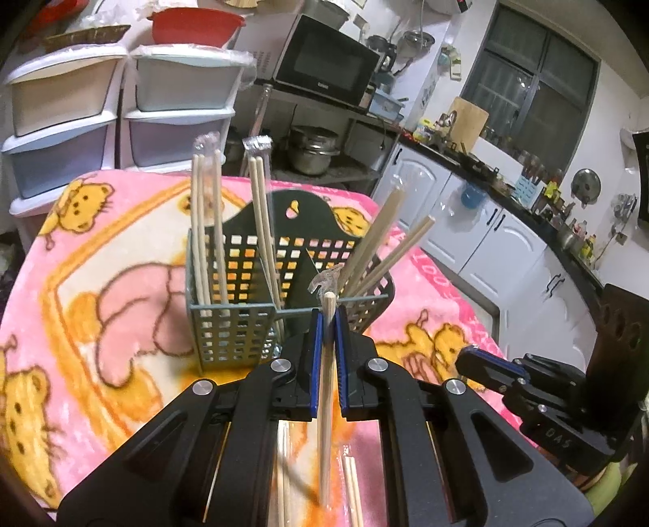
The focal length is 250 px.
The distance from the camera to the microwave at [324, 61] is 65 cm.
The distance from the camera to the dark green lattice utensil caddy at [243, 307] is 16 cm.
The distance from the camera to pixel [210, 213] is 18 cm.
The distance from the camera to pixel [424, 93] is 157 cm.
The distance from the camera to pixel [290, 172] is 105 cm.
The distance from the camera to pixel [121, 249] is 27 cm.
